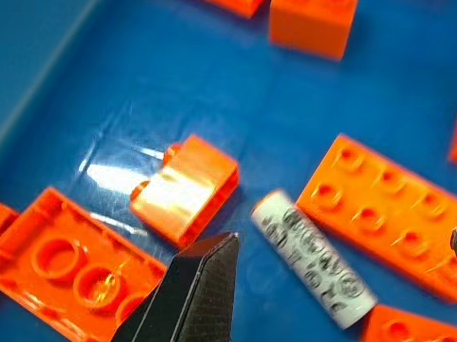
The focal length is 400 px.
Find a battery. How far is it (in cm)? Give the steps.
Pixel: (313, 259)
Edges: (264, 198), (362, 317)
Apparent size = √((362 − 264)² + (317 − 198)²) = 154 px
True size ≈ 4.7 cm
Distance from the camera = focal length × true size / apparent size = 400 × 4.7 / 154 = 12.2 cm
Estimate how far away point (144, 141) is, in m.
0.14
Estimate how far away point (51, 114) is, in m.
0.14
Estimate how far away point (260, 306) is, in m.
0.12
